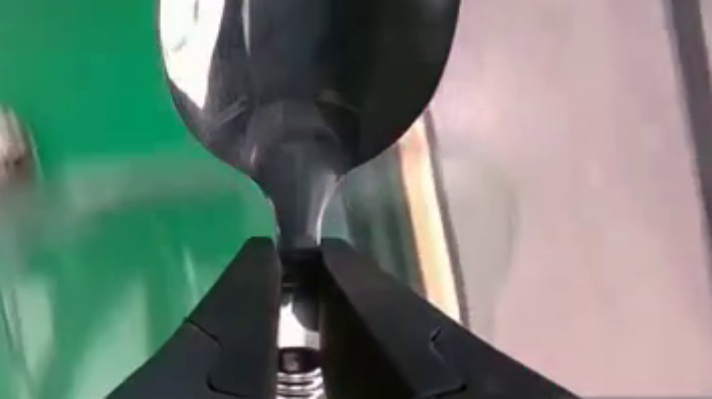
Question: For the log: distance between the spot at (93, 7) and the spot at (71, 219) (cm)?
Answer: 8.7cm

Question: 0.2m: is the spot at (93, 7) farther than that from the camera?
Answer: yes

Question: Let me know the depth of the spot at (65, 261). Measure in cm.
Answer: 24.8cm

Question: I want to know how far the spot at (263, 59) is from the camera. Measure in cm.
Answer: 9.7cm

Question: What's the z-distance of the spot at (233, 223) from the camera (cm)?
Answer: 27.3cm

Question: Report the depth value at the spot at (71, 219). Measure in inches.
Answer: 9.8in

